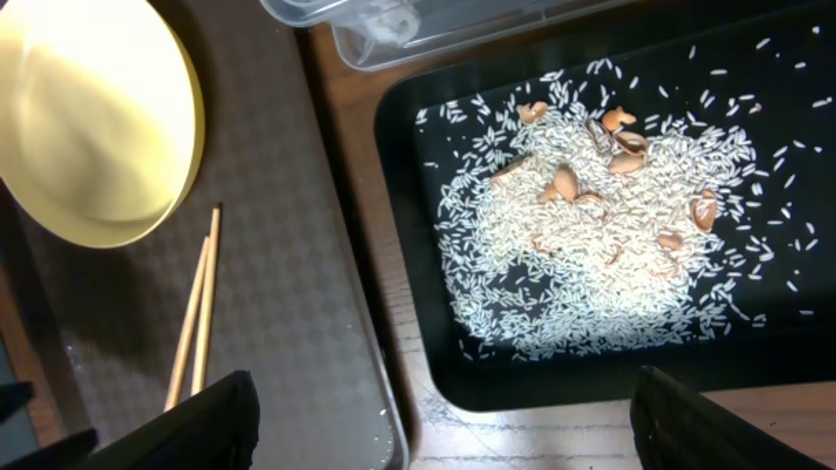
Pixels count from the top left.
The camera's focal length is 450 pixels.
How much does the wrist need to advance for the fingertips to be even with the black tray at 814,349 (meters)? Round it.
0.12m.

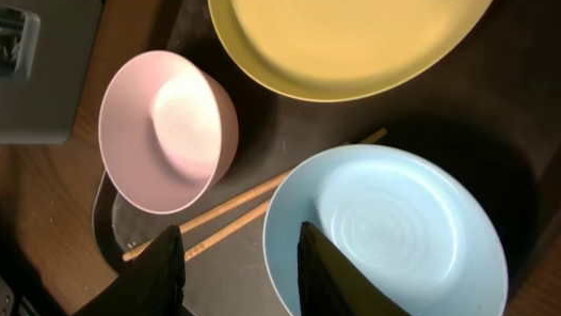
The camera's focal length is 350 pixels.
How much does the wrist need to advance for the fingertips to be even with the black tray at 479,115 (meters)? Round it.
0.11m.

